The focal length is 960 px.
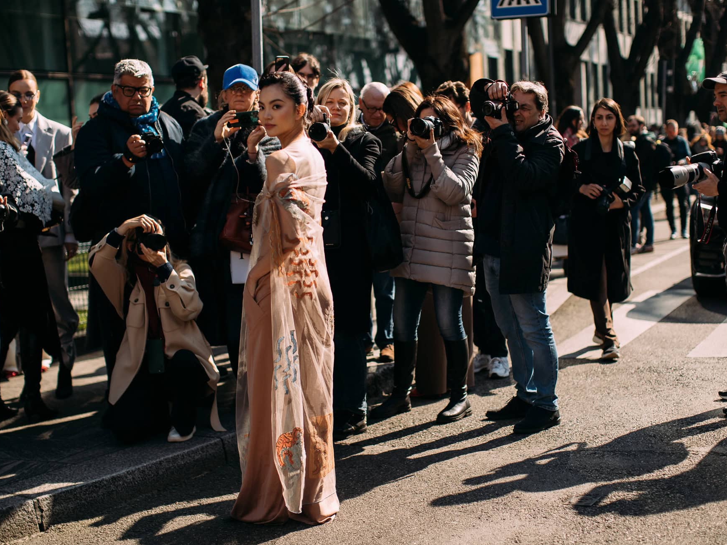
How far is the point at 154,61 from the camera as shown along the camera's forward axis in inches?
683

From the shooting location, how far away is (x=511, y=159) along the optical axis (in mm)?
5450

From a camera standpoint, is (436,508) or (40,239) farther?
(40,239)

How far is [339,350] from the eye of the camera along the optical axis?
5.67 meters

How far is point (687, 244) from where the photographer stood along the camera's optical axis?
15.1 meters

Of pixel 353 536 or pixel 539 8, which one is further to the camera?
pixel 539 8

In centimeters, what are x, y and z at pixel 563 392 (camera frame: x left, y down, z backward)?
(-135, 81, -647)

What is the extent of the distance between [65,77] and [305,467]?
12.8 metres

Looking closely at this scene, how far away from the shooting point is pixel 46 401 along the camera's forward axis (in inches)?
256

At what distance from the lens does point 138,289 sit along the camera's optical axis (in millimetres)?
5400

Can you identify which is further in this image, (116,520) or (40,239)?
(40,239)

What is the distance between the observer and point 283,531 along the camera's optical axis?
4264 millimetres

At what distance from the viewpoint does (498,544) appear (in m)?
3.97

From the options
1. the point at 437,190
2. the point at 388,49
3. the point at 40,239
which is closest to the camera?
the point at 437,190

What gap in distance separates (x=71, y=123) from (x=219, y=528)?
1228 centimetres

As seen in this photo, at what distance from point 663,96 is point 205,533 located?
2223 centimetres

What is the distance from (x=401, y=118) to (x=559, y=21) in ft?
41.3

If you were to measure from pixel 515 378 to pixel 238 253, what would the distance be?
74.8 inches

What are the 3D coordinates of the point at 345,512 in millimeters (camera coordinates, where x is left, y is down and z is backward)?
(84, 1119, -4491)

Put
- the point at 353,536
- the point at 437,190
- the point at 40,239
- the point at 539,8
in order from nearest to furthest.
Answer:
the point at 353,536
the point at 437,190
the point at 40,239
the point at 539,8

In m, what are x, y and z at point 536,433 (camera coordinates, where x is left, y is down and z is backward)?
(-1.00, 0.93, -5.53)

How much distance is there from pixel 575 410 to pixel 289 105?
2855mm

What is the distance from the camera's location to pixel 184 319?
538 cm
